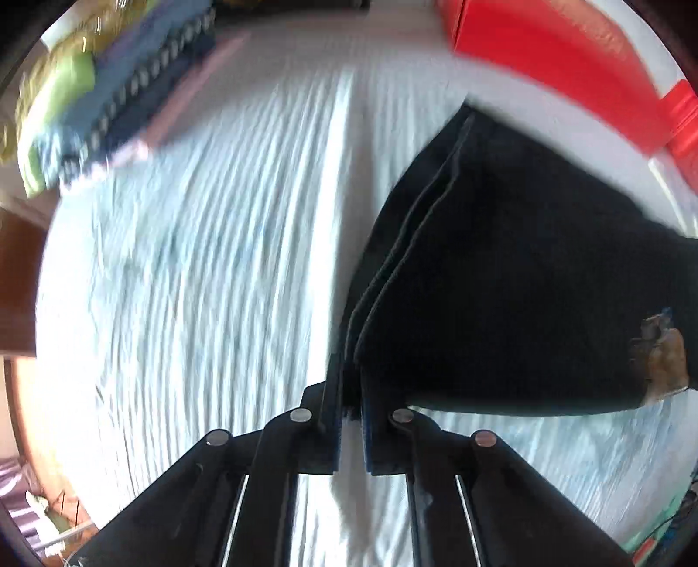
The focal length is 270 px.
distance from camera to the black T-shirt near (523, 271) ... 0.151 meters.
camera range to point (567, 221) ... 0.155 meters.
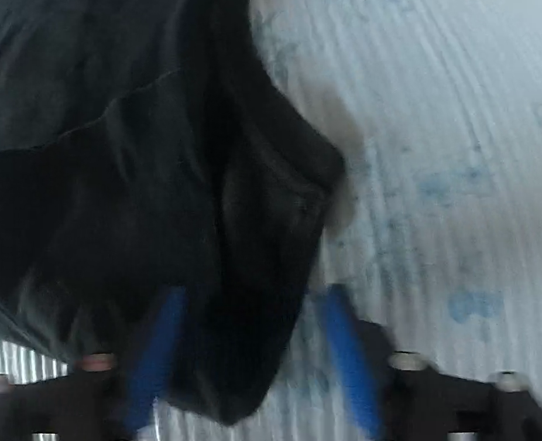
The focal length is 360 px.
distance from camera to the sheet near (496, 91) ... 0.153 meters.
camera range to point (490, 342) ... 0.127 meters.
